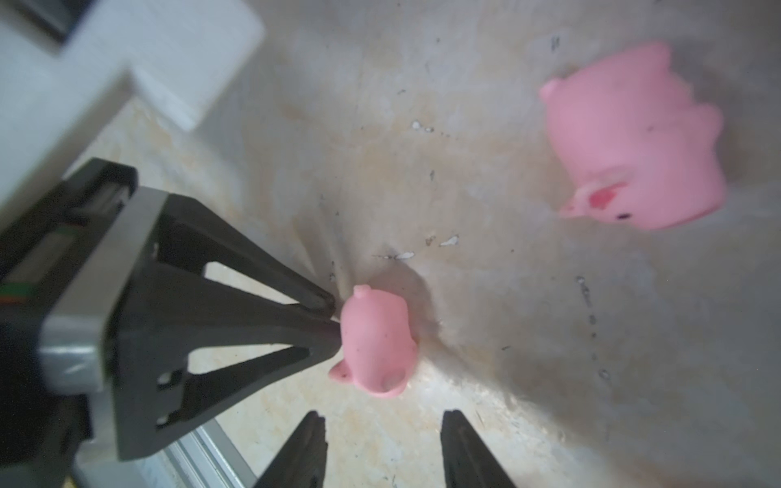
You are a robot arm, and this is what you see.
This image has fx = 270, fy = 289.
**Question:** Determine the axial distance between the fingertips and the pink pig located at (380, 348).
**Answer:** 20 millimetres

